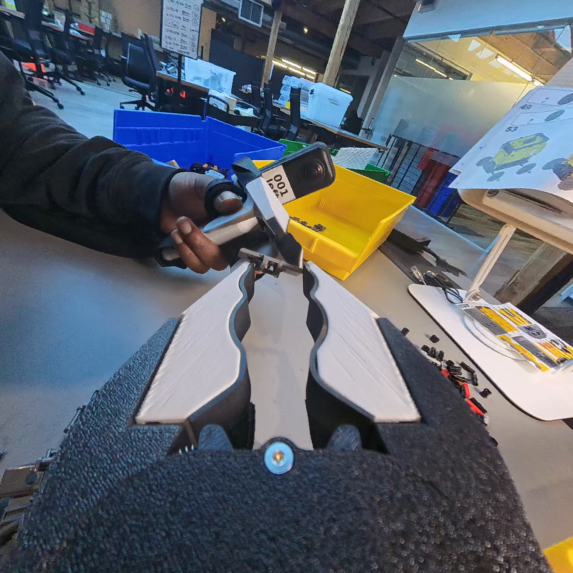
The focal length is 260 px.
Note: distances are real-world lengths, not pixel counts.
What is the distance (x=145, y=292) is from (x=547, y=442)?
1.337 ft

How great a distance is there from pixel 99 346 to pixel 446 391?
8.82 inches

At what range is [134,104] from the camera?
4.335 metres

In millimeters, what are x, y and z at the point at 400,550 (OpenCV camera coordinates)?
(18, 41, 41)

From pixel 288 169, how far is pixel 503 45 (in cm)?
577.8

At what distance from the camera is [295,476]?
49mm

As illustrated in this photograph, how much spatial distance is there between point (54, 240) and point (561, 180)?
52.1cm

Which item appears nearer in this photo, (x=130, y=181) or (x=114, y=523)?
(x=114, y=523)

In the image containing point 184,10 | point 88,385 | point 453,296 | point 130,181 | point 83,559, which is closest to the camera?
point 83,559

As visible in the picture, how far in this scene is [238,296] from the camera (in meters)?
0.104

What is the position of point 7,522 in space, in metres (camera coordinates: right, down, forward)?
(-0.122, 0.103, 0.110)

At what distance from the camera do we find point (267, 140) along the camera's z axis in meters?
0.613

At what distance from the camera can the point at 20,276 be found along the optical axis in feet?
0.740

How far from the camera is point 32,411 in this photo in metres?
0.150

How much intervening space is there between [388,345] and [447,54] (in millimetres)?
6459

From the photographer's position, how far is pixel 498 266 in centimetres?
311.0

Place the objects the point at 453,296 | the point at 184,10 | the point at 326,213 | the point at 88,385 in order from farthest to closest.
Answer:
the point at 184,10 > the point at 326,213 > the point at 453,296 > the point at 88,385

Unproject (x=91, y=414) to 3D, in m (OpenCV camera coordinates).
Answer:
(-0.047, 0.031, 0.062)

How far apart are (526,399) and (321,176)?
0.324 meters

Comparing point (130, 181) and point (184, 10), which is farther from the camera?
point (184, 10)

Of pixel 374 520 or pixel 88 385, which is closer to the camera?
pixel 374 520

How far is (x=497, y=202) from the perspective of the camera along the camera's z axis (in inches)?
12.58

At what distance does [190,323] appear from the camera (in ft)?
0.297
